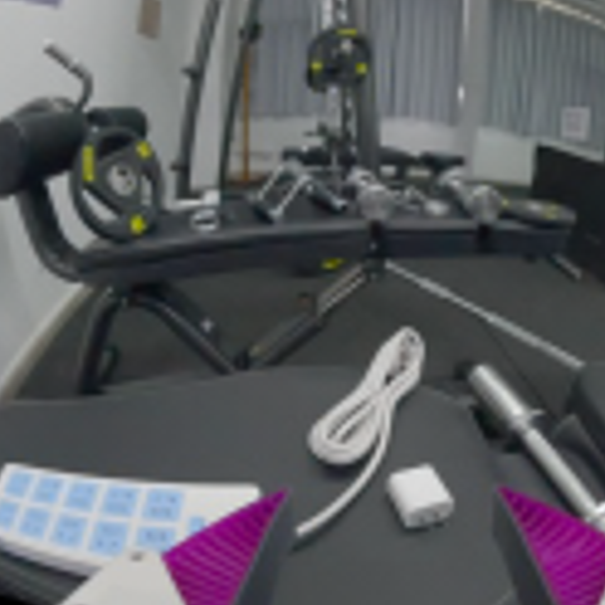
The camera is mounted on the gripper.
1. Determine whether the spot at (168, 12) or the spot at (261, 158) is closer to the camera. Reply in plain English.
Of the spot at (168, 12) and the spot at (261, 158), the one in front from the camera's view is the spot at (168, 12).
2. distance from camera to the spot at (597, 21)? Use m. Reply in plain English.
The estimated depth of the spot at (597, 21) from the camera is 3.44 m.
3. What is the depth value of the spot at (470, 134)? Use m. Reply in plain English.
The spot at (470, 134) has a depth from the camera of 4.17 m.
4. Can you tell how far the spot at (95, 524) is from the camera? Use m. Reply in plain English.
The camera is separated from the spot at (95, 524) by 0.30 m.
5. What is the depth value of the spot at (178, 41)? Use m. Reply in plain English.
The spot at (178, 41) appears at a camera distance of 3.01 m.
